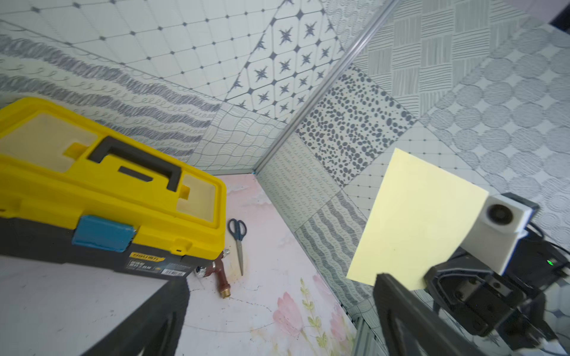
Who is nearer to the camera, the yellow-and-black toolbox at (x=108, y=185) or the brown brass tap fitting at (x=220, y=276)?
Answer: Pretty sure it's the yellow-and-black toolbox.
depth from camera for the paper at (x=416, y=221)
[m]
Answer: Roughly 0.185 m from the viewpoint.
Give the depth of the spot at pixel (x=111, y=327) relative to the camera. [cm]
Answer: It's about 33.0 cm away.
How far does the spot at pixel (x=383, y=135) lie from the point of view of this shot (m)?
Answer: 0.731 m from the camera.
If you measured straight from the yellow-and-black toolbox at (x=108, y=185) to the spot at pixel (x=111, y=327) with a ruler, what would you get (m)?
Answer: Looks like 0.227 m.
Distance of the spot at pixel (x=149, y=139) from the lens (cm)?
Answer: About 51.0 cm.
